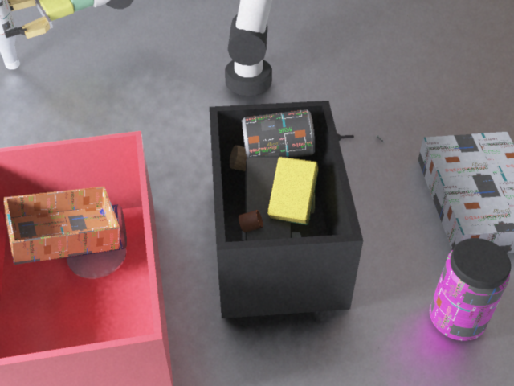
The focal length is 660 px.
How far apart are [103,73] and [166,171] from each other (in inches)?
13.44

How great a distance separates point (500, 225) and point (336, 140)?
0.989ft

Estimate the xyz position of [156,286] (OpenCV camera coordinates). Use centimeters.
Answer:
(-12.9, 12.0, 84.2)

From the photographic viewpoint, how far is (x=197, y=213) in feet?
3.78

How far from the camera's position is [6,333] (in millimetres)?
986

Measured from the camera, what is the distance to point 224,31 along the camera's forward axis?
1.53 meters

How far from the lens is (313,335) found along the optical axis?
0.99 metres

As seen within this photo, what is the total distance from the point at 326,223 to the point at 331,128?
17.2 cm

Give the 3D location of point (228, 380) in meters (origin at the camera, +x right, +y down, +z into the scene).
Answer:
(-0.041, 0.268, 0.937)

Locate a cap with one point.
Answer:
[250,221]

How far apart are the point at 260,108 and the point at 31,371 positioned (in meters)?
0.54

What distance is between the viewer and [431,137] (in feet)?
3.93

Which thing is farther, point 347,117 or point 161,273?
point 347,117

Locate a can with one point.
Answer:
[279,134]

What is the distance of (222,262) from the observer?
90.4 centimetres

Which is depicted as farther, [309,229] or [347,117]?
[347,117]

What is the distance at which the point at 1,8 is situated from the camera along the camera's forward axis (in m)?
1.27

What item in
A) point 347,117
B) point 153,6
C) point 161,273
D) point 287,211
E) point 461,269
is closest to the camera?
point 461,269

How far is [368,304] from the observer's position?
1.02 meters
